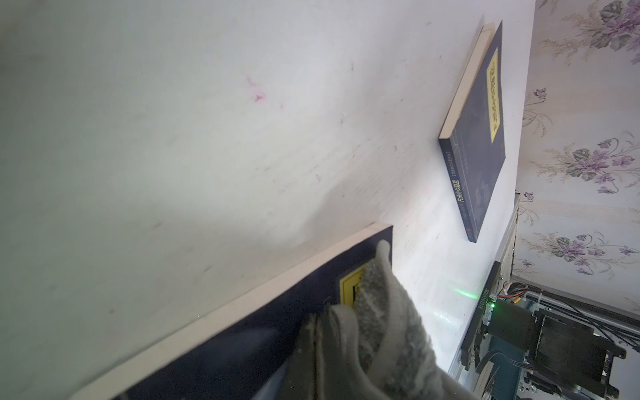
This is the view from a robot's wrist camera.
1. What's farther from the viewpoint: pixel [287, 269] or pixel [487, 37]?
pixel [487, 37]
2. How distant is pixel [332, 190] from pixel [431, 230]? I need it in centimetres. No need to be exact.
14
3. Depth of pixel [67, 298] from the viewer? I need it in centimetres. No need to be exact.
5
4. is pixel [262, 271] more distant from the lens than pixel [431, 230]
No.
5. Please report the distance between the lens and pixel [464, 124]. I need it in centimetres. No need to be exact.
19
6. Compute the depth of pixel [332, 190] in camera coordinates. I need it in centimetres. No need to be exact.
11
7. What's the 3D distance pixel [464, 124] to pixel [67, 298]? I need it in centimetres. No need to be exact.
24
